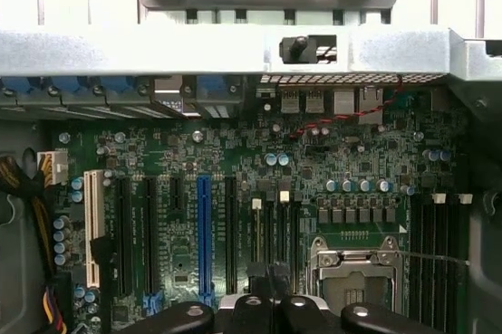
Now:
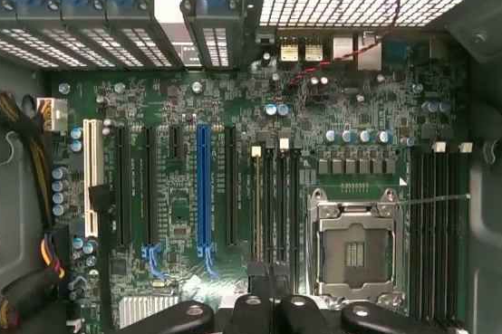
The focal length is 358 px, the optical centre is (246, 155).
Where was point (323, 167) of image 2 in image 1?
[323, 216]
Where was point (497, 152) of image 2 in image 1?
[497, 204]
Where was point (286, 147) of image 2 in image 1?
[287, 199]
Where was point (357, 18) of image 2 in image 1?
[358, 78]
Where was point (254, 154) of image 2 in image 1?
[254, 206]
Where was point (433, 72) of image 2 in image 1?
[434, 120]
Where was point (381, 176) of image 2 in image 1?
[381, 224]
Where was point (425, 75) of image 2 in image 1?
[426, 123]
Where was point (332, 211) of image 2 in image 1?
[331, 259]
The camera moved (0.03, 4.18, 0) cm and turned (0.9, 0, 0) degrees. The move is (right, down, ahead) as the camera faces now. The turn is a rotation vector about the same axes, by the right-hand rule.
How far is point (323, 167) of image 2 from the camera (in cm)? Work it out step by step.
Match in image 1: (323, 216)
Lens distortion: small
Corrected for the turn = (323, 216) rotated by (-0.9, 0, 0) degrees = (323, 222)
Shift in y = 222 - 167 = 55 px
Pixels from centre = 222 - 155 = 67 px
Depth = (focal length * move down - pixels from centre * move ahead) / shift = (358 * 4.18 - 67 * 0) / 55 = (1496.44 - 0) / 55 = 1496.44 / 55 = 27.2 cm
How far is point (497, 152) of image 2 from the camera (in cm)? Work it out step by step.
Match in image 1: (497, 204)
Lens distortion: small
Corrected for the turn = (497, 204) rotated by (-0.9, 0, 0) degrees = (498, 210)
Shift in y = 210 - 152 = 58 px
Pixels from centre = 210 - 155 = 55 px
Depth = (focal length * move down - pixels from centre * move ahead) / shift = (358 * 4.18 - 55 * 0) / 58 = (1496.44 - 0) / 58 = 1496.44 / 58 = 25.8 cm
